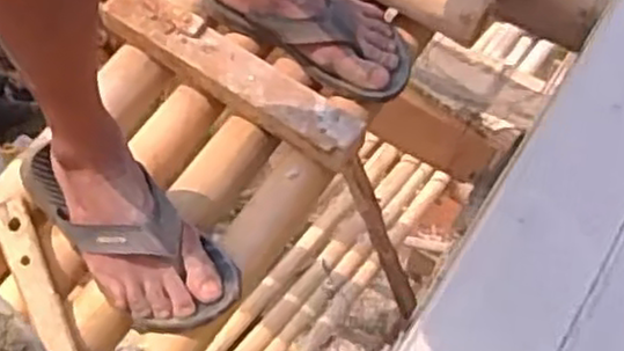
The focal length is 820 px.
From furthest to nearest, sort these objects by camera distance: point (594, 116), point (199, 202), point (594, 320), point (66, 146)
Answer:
point (199, 202)
point (66, 146)
point (594, 116)
point (594, 320)

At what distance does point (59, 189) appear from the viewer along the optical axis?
31.06 inches

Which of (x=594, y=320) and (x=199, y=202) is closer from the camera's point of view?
(x=594, y=320)

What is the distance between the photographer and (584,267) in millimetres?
537

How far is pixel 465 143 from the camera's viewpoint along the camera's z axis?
5.794 feet

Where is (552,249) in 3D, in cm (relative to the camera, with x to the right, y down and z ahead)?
(14.8, 4.6, 54.2)

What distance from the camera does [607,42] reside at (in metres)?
0.647

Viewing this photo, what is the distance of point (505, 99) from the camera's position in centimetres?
172.2

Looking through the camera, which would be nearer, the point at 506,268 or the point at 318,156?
the point at 506,268

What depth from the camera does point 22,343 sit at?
0.544 meters

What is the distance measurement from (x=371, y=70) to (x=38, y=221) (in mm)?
380

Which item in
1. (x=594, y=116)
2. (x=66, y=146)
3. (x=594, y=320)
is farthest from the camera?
(x=66, y=146)

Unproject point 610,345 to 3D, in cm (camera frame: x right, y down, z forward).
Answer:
(16.9, 9.7, 50.7)

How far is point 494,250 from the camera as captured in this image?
539mm

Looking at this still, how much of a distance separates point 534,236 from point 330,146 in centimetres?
30.9

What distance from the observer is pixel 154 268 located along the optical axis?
743mm

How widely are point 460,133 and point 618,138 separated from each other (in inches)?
46.75

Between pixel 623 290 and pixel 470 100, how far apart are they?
1.214 meters

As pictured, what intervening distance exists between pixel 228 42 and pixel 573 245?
17.67 inches

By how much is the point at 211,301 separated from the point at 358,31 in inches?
13.19

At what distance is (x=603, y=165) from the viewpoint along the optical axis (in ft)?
1.899

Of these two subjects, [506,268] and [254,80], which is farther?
[254,80]

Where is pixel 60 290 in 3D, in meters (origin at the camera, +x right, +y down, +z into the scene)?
(-0.236, 0.108, 0.752)
